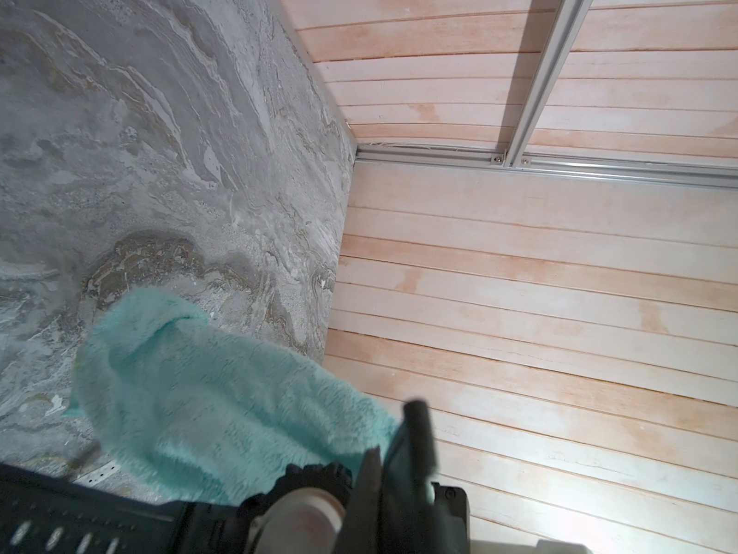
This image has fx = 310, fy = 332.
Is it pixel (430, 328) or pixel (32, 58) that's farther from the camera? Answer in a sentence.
Pixel (430, 328) is deeper.
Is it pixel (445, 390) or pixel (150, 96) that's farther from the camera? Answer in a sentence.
Pixel (445, 390) is deeper.
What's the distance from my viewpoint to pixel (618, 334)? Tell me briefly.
About 64.8 cm from the camera.
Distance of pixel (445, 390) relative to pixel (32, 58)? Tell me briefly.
Straight line: 75.8 cm.
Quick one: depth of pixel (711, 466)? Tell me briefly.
58.9 cm or so.
